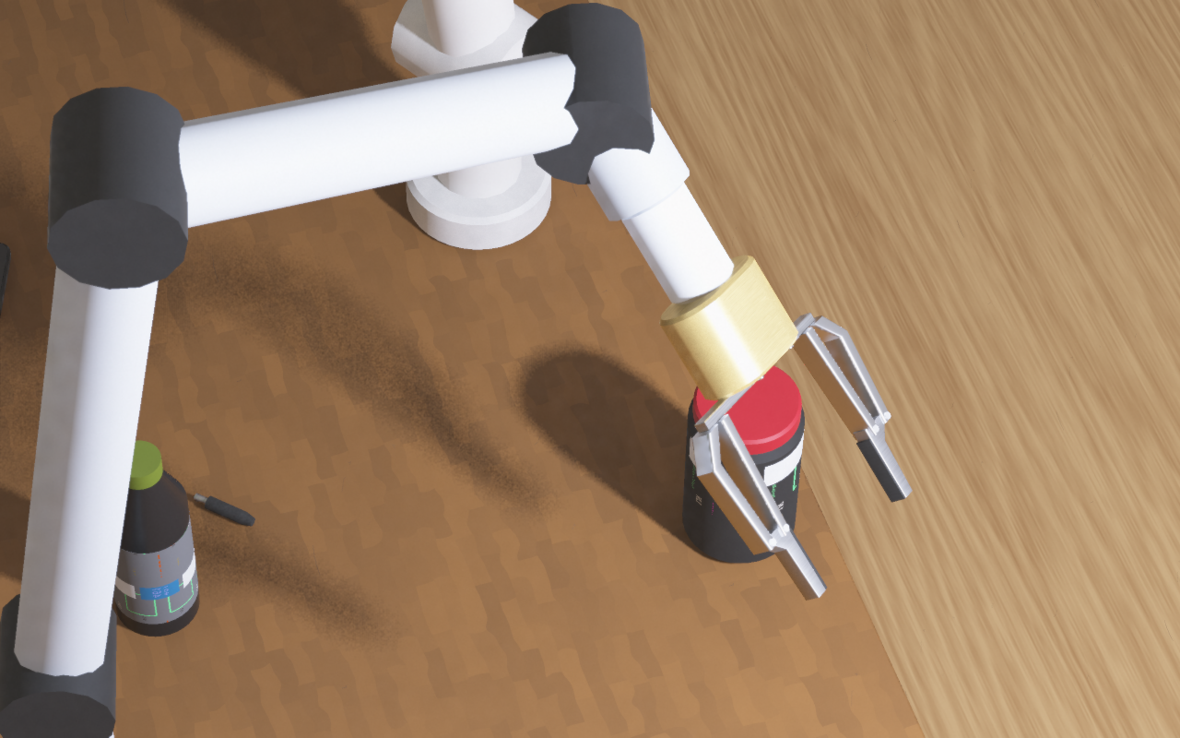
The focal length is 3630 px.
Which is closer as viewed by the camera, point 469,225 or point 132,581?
point 132,581

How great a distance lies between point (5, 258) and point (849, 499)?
0.972 meters

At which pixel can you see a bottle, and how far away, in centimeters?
[156, 551], 237.0 centimeters

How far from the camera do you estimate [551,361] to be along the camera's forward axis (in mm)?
2597

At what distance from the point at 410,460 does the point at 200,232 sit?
0.865 feet

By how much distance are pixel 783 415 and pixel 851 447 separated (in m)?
0.972

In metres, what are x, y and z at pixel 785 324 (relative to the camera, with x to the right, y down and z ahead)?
(0.115, -0.026, 2.132)

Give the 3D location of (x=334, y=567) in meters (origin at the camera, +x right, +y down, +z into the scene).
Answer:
(-0.175, 0.136, 2.482)

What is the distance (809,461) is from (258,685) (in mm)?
1028

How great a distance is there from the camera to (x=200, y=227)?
2672mm

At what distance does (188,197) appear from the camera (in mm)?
1873

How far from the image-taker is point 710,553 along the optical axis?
97.69 inches

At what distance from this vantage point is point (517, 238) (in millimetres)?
2661

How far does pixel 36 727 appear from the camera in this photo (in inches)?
86.11

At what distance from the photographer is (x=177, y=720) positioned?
240.2cm

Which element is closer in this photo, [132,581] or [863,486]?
[132,581]

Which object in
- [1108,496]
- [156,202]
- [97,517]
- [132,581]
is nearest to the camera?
[156,202]

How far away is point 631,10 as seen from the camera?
370.8 cm
